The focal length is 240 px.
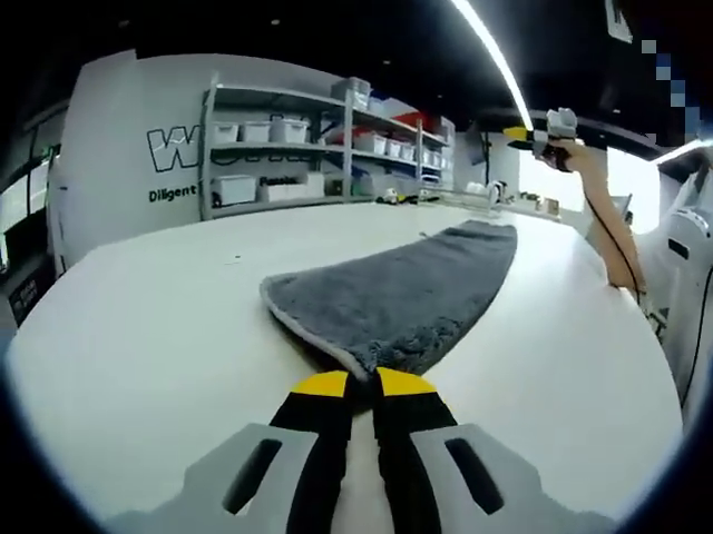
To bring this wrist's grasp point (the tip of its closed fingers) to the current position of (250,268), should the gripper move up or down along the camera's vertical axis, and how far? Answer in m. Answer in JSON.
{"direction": "up", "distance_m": 0.046}

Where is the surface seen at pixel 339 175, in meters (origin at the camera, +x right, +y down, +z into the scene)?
(-0.287, -1.213, 2.996)

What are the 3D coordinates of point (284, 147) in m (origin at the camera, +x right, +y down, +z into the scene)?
(-0.710, -1.106, 1.930)

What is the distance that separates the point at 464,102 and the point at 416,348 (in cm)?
515.1

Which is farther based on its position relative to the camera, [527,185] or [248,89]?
[527,185]

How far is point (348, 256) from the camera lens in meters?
0.367

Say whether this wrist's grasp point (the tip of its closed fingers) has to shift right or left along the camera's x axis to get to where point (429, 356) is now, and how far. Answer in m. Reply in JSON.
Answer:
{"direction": "right", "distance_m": 0.046}

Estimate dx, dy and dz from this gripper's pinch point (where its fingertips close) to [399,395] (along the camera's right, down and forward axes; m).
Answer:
(0.019, 0.003, -0.038)

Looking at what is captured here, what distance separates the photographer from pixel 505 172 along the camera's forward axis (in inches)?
188.99

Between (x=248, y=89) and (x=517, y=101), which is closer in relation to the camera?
(x=248, y=89)

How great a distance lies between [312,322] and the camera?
16.3 cm

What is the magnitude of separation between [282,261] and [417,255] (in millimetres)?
203

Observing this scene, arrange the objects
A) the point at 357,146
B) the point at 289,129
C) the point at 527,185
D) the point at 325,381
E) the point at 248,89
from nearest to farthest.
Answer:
the point at 325,381 → the point at 248,89 → the point at 289,129 → the point at 357,146 → the point at 527,185

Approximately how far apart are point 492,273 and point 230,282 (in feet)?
1.137

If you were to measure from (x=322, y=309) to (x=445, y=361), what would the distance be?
0.321 feet

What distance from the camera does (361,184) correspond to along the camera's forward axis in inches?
120.71

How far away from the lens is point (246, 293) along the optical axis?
23.8cm

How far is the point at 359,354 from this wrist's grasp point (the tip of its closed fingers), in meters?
0.003

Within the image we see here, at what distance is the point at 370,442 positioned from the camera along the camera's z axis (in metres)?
0.090

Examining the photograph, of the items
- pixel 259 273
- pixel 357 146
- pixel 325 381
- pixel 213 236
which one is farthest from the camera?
pixel 357 146

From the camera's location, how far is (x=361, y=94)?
2.381m

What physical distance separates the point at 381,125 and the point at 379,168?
2.664 ft

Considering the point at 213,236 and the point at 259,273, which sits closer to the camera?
the point at 259,273

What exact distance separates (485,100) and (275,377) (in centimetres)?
522.2

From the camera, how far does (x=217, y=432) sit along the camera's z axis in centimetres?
8.2

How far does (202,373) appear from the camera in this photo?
0.120 m

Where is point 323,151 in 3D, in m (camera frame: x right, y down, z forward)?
(-0.444, -1.367, 2.580)
